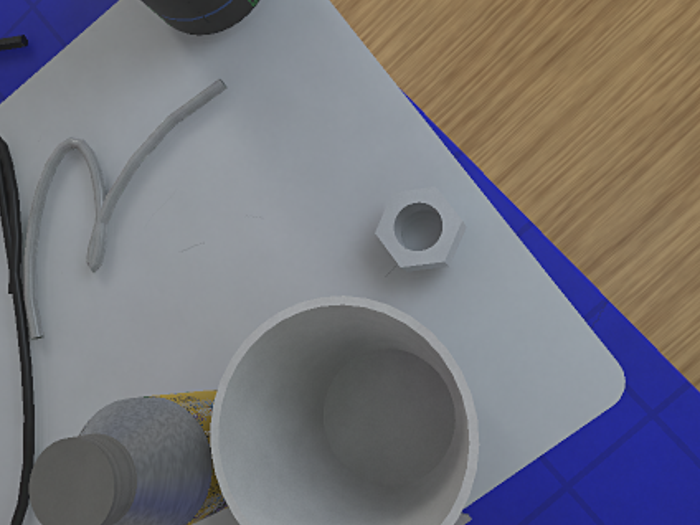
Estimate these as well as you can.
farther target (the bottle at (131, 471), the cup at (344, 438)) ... the cup
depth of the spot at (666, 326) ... 110 centimeters
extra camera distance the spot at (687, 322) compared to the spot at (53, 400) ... 73 centimeters
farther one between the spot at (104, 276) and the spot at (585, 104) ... the spot at (585, 104)
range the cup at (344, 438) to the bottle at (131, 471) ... 11 centimeters
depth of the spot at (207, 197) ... 35 centimeters
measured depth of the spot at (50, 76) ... 39 centimeters
